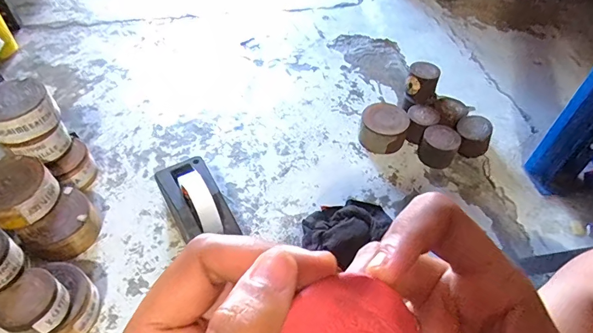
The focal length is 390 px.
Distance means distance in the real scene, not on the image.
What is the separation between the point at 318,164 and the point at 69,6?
0.889 metres

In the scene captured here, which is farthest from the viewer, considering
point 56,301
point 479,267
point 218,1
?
point 218,1

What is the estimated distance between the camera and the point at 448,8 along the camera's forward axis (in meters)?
1.115

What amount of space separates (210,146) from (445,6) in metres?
0.802

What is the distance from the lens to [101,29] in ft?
3.428

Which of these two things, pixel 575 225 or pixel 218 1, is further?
pixel 218 1

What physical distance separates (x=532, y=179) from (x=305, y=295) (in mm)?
705

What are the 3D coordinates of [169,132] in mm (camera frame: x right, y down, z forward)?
(-255, -69, 787)

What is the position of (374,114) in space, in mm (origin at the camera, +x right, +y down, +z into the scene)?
(149, -100, 757)

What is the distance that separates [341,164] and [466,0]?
0.747m

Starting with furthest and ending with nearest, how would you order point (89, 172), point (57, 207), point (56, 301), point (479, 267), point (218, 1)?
point (218, 1) > point (89, 172) > point (57, 207) > point (56, 301) > point (479, 267)

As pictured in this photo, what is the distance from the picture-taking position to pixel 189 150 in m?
0.754

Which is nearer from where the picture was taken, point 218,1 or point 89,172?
point 89,172

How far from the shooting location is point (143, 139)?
0.768 metres

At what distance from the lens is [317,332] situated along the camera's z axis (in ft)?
0.374

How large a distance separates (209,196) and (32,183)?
0.270m

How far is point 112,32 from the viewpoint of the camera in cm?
104.0

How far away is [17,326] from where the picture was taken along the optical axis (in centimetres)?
44.6

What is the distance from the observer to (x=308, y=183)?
27.75 inches

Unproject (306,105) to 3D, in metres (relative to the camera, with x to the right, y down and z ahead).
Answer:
(0.021, -0.131, 0.849)

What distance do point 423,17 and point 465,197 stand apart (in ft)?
1.929

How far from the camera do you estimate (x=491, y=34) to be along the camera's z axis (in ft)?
3.275

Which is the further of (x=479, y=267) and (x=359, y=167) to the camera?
(x=359, y=167)
